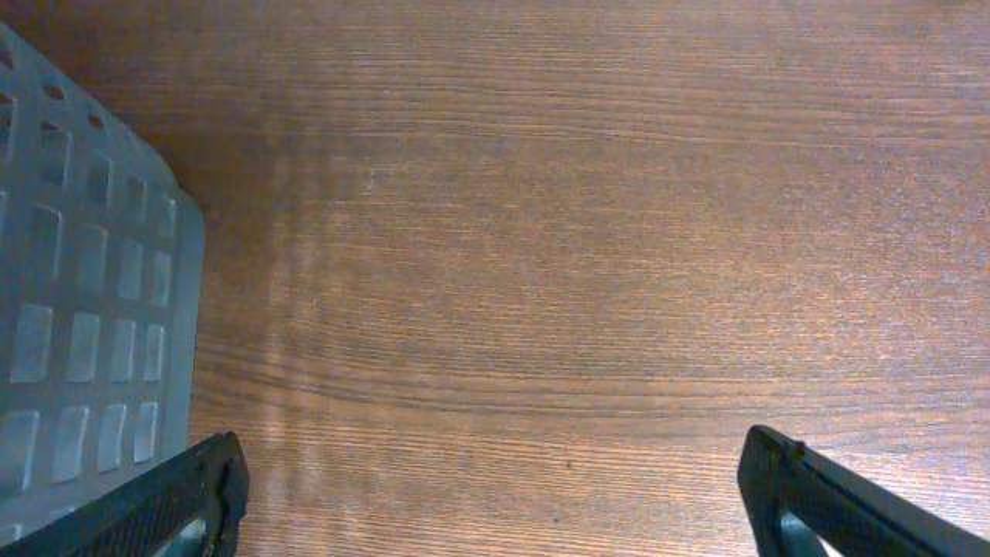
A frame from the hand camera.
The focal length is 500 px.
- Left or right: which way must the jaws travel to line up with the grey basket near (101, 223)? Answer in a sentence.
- Relative to my fingers, the grey basket near (101, 223) is on my left.
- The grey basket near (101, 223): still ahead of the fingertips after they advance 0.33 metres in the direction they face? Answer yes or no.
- No.
